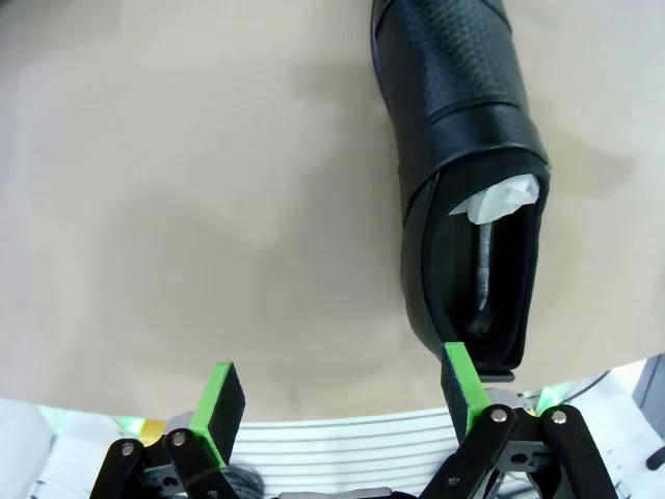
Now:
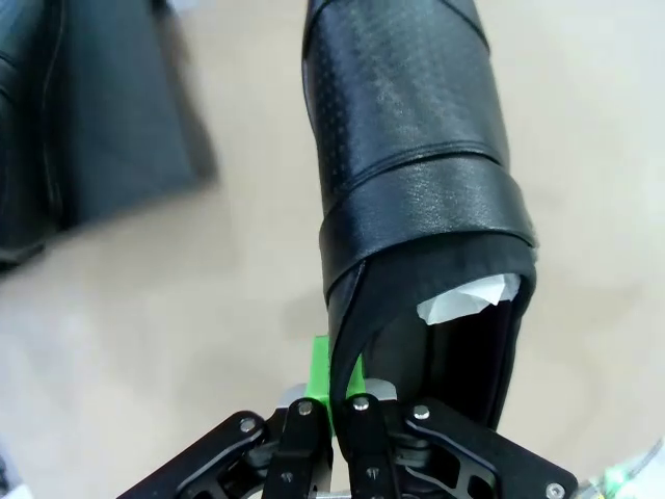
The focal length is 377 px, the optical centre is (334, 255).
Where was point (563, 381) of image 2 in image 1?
hidden
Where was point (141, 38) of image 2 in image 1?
out of view
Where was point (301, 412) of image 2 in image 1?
on the gripper
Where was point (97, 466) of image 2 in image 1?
out of view
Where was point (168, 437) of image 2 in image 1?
[24, 248]
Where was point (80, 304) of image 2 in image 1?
out of view
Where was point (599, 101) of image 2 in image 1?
out of view
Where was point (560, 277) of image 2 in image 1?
[540, 102]
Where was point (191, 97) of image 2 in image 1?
out of view
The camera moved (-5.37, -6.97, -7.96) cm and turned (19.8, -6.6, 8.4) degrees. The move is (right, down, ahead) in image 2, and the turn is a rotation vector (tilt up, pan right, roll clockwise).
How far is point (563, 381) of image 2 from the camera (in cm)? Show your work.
Match in image 1: hidden, so can't triangulate
Depth ≈ 31.1 cm
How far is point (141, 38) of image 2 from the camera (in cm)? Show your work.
Match in image 1: out of view, so can't triangulate
Depth ≈ 22.0 cm
